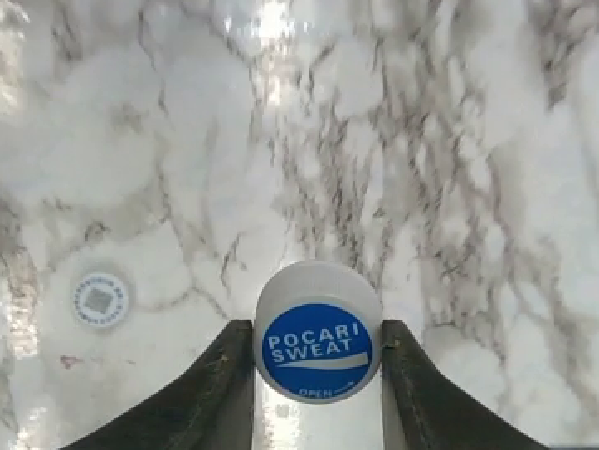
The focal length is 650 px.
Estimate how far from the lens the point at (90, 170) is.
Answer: 13.4in
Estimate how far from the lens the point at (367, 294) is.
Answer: 5.5in
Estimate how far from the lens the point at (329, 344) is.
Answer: 5.3in
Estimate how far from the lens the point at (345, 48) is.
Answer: 13.9in
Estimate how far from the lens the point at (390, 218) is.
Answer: 14.3in
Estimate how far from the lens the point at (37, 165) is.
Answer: 13.2in
